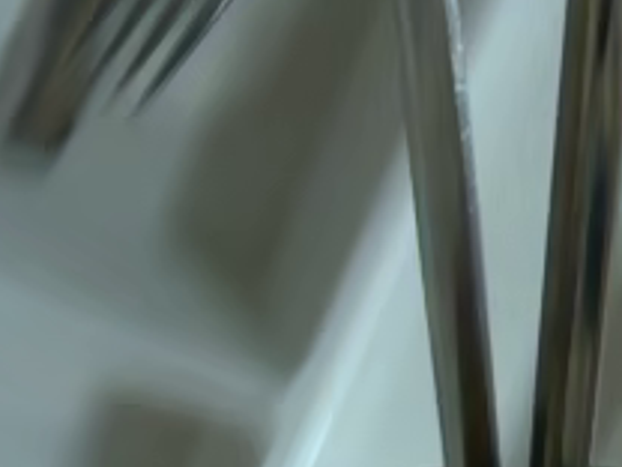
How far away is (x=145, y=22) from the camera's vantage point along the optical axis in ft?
0.753

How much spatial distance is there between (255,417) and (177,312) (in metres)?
0.034

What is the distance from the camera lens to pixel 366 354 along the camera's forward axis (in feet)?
0.831

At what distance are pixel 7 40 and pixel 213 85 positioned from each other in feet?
0.147

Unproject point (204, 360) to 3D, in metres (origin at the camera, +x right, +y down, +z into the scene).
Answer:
(-0.025, 0.031, 0.254)

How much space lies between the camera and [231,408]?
0.258 m

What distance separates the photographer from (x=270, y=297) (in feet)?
0.817

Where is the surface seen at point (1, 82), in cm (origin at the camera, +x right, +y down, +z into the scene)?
(-6.7, -3.4, 23.5)

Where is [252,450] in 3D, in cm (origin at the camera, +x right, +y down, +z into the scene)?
(-1.3, 5.5, 26.1)

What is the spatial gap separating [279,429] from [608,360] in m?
0.086

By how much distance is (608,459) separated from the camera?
23.9 centimetres

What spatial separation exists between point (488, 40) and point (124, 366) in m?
0.120

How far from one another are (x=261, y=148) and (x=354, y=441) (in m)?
0.082

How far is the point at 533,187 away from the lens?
9.27 inches

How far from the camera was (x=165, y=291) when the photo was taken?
0.819 ft

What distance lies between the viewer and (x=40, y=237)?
24.6cm

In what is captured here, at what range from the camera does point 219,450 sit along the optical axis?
0.261m

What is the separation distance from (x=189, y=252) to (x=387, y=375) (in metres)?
0.059
